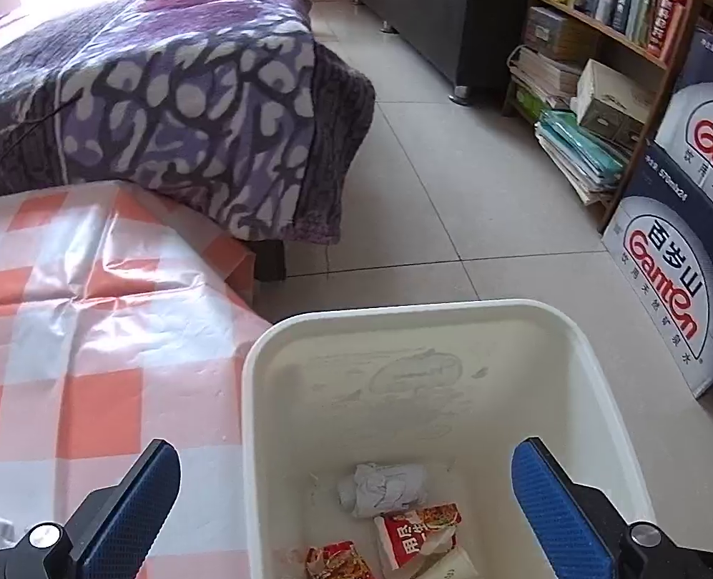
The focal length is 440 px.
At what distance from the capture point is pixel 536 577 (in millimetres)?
288

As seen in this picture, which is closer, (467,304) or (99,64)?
(467,304)

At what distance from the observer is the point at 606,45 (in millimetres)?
815

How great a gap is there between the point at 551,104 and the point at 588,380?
2.621ft

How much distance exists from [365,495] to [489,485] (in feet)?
0.404

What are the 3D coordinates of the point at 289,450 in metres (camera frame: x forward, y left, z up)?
(0.345, 0.056, -0.133)

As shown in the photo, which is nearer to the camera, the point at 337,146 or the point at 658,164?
the point at 337,146

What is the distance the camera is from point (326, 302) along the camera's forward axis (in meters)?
0.615

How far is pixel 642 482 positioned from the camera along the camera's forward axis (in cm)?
20.1

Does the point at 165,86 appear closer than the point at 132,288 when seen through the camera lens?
No

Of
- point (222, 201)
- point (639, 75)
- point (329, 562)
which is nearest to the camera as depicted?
point (329, 562)

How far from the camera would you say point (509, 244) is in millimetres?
730

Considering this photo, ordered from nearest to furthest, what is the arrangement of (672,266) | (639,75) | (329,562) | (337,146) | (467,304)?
(467,304), (329,562), (337,146), (672,266), (639,75)

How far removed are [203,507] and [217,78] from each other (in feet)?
1.233

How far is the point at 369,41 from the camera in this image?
4.804ft

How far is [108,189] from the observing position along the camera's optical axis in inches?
14.47

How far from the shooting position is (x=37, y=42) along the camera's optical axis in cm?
45.9

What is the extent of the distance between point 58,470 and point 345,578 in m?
0.275

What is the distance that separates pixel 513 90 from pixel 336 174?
0.775m

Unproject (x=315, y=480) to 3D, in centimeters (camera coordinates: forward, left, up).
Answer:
(41.6, 4.2, -19.3)

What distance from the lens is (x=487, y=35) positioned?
91.7 centimetres

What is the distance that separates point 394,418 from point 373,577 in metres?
0.156

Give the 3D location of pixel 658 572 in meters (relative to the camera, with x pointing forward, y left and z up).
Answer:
(0.053, -0.055, -0.049)
